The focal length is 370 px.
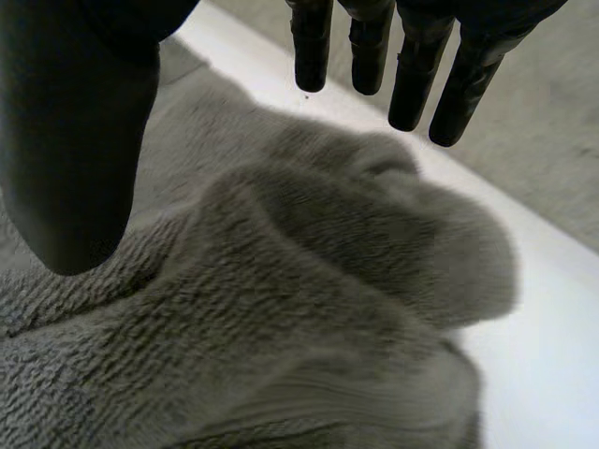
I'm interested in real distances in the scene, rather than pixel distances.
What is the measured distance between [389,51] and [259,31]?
27.8 centimetres

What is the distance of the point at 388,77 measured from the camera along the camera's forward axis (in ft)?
2.04

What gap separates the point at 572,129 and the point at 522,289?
0.909ft

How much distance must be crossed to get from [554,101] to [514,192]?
0.14 m

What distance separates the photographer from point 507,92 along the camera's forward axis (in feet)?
1.77

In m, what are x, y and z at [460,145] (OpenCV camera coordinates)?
(0.266, -0.123, 0.594)

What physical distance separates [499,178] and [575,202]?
106 millimetres

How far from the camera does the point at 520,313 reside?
35.9 centimetres

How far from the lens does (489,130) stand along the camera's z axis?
0.57 meters

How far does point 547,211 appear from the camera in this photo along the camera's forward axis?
0.56 metres

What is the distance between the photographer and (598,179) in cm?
51.2

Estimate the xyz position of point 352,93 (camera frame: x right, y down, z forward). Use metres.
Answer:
(0.101, -0.231, 0.662)

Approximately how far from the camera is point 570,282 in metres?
0.44

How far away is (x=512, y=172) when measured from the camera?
567mm

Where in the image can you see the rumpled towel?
[310, 310]
